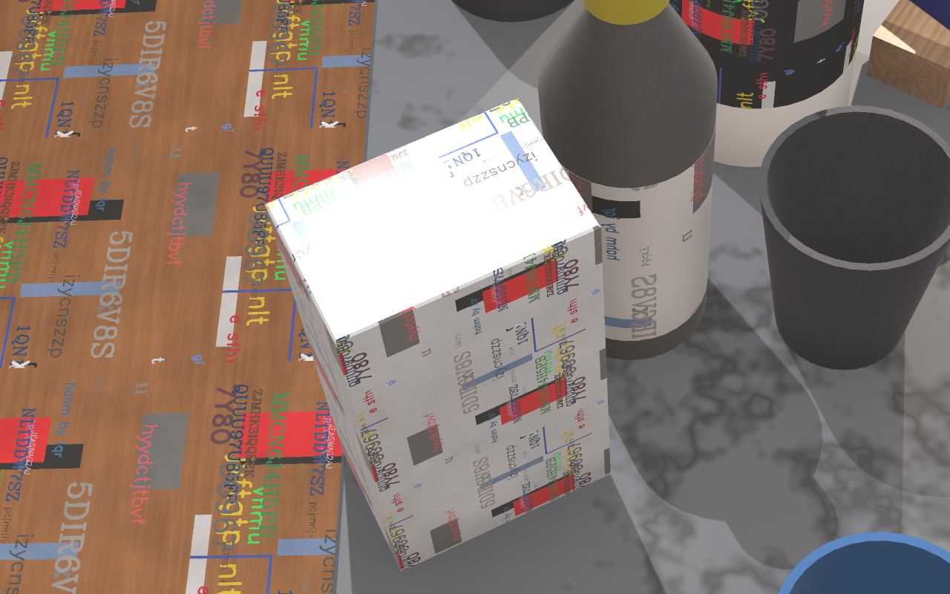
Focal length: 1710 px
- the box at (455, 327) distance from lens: 539 mm
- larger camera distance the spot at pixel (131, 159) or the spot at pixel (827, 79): the spot at pixel (131, 159)
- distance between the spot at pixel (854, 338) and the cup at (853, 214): 57 mm
